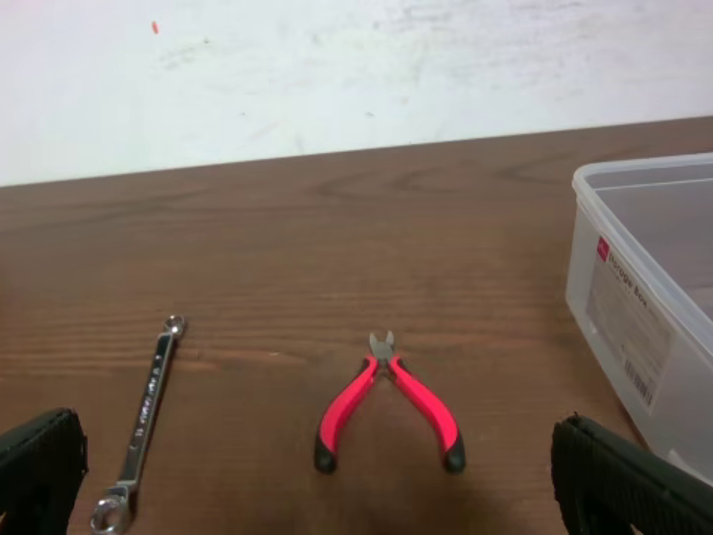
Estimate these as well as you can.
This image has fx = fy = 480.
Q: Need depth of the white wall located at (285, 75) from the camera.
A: 54.3 cm
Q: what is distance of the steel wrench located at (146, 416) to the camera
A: 29.2 cm
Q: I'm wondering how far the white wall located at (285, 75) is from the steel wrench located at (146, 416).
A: 40.4 cm
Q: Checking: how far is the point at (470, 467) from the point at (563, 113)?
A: 47.1 cm
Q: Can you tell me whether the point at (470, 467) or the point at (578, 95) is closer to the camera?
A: the point at (470, 467)
